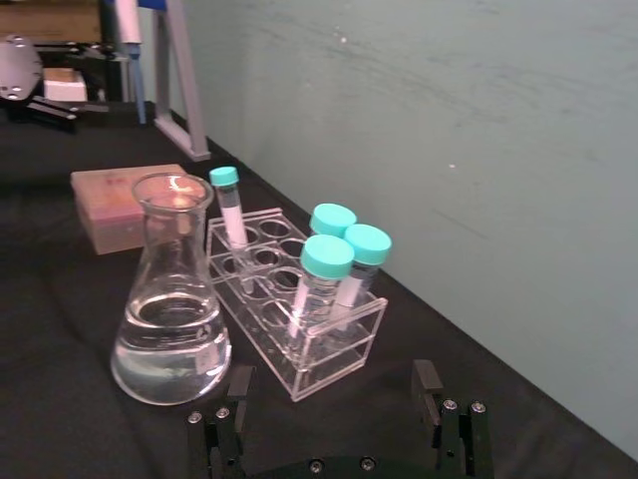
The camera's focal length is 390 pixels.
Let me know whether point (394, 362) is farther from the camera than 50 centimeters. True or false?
False

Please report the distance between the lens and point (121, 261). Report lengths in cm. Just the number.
39.2

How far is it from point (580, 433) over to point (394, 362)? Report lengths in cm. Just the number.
15.9

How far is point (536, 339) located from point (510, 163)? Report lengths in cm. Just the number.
28.9

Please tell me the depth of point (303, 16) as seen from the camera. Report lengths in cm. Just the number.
84.2

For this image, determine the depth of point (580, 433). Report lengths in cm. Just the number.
32.1

